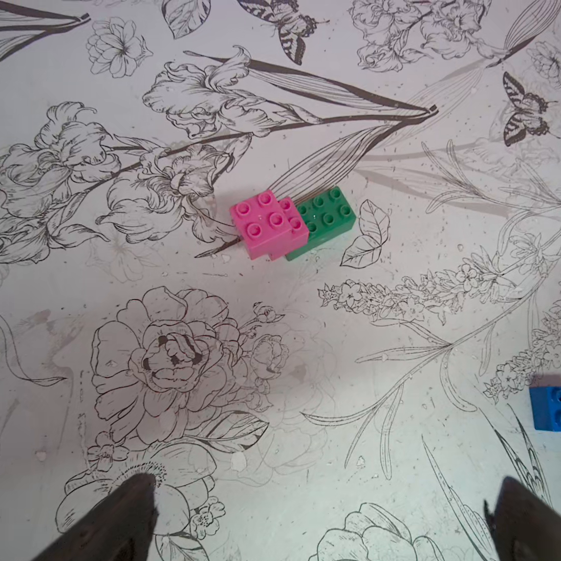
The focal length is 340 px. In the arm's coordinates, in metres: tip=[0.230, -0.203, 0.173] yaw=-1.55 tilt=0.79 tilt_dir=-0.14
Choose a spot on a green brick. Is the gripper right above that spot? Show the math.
Green brick: at (326, 212)
Where the gripper would land: (289, 449)
Offset right in the picture ≈ 0.023 m
Offset up in the picture ≈ 0.168 m
Picture right, in the arm's axes = (cos(yaw), sin(yaw)) = (cos(-1.55), sin(-1.55)) = (0.021, -1.000)
Picture up, in the arm's axes = (-sin(yaw), cos(yaw)) = (1.000, 0.021)
Move = offset right × picture right + offset up × picture up = 0.023 × (0.021, -1.000) + 0.168 × (1.000, 0.021) = (0.168, -0.019) m
New position = tip + move = (0.230, -0.203) + (0.168, -0.019) = (0.398, -0.222) m
Distance to move = √(0.168² + (-0.019)²) = 0.169 m
Lined up (within 0.02 m)? 0.169 ≥ 0.02, so no
